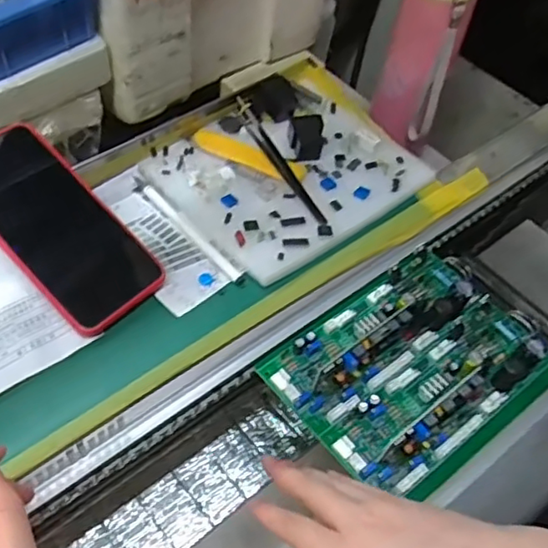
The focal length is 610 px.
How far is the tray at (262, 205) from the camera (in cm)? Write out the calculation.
Opposite edges: (139, 166), (433, 179)
True size ~ 23.7 cm
Apparent size = sqrt((433 - 139)**2 + (179 - 166)**2) = 294 px
Distance from the camera = focal length * true size / apparent size = 610 * 23.7 / 294 = 49.2 cm
